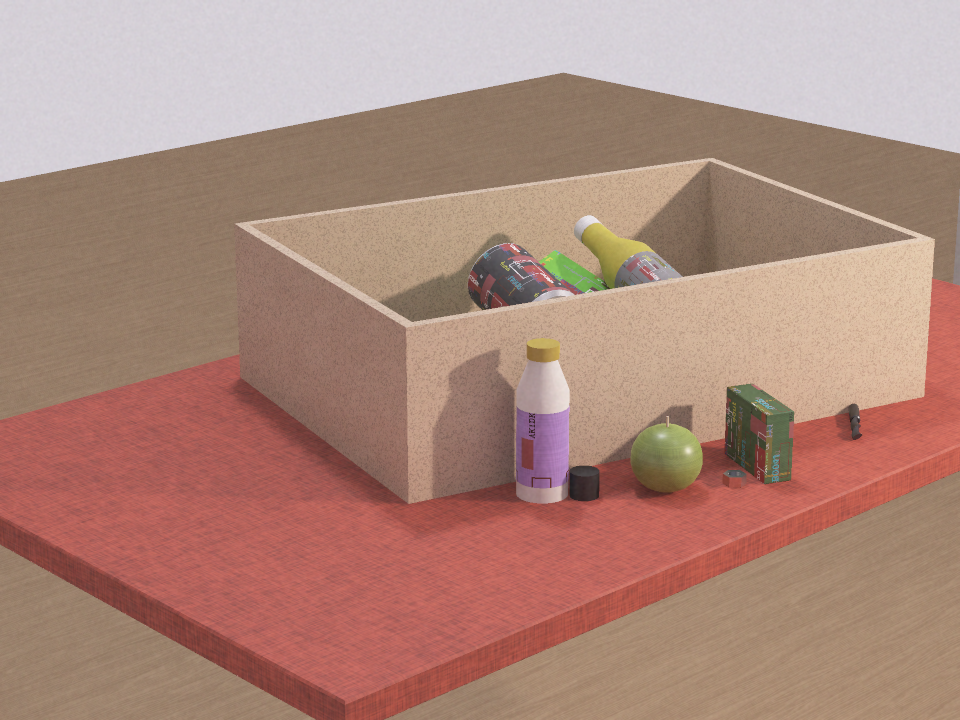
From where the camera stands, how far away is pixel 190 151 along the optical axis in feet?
24.162

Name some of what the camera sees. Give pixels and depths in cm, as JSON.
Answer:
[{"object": "cylinder", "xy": [584, 483], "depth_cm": 200.3}]

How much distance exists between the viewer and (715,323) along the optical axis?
211.5 cm

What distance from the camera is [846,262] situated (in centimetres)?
217.2

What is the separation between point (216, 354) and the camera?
5.350 metres

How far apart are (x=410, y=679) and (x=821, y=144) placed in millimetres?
5966

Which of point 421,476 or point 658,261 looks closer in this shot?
point 421,476

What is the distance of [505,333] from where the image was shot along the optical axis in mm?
2002

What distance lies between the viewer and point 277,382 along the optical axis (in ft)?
7.363

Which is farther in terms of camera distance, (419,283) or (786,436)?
(419,283)

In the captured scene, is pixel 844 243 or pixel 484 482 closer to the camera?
pixel 484 482

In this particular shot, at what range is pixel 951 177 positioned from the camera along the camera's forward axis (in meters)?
7.005

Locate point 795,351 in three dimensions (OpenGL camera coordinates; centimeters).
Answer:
(31.4, 0.8, -217.4)

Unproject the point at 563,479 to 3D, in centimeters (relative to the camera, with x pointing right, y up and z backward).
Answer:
(7.7, -11.0, -200.7)

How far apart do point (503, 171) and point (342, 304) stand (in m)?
5.061

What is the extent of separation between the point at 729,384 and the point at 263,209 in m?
4.617

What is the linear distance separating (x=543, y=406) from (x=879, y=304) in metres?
0.430

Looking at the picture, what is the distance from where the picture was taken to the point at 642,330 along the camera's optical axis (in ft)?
6.810
